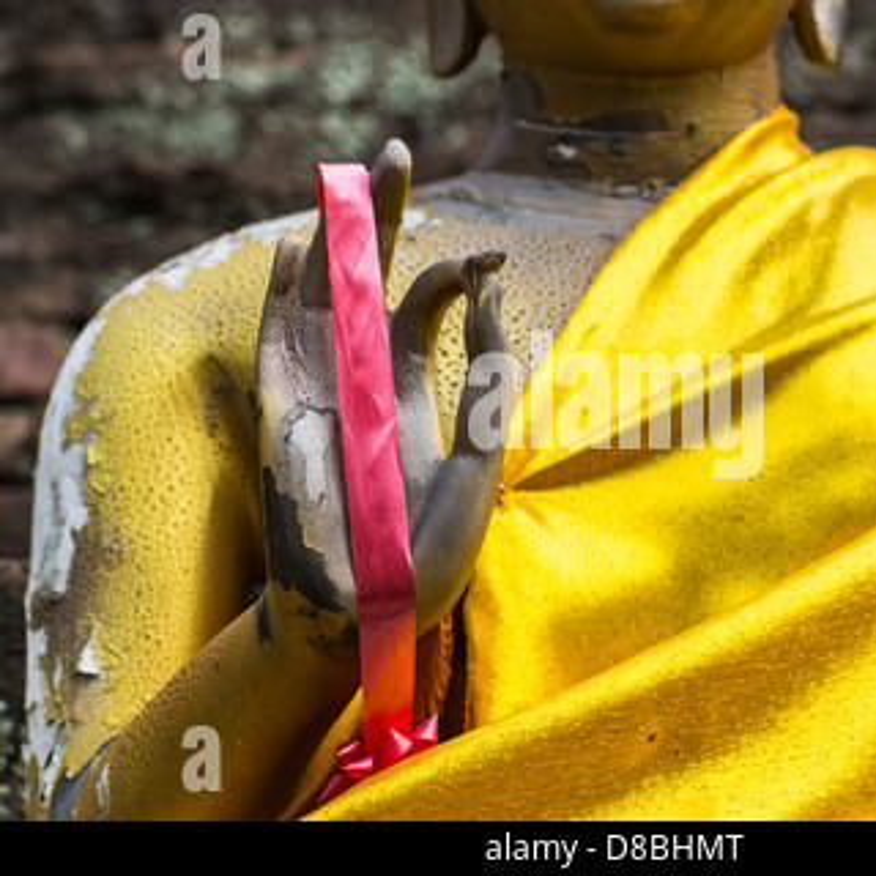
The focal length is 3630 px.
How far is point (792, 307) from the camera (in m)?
1.78
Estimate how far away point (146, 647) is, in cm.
174.4
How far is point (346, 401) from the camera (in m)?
1.57
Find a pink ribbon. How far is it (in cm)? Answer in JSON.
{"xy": [373, 483], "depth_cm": 156.8}
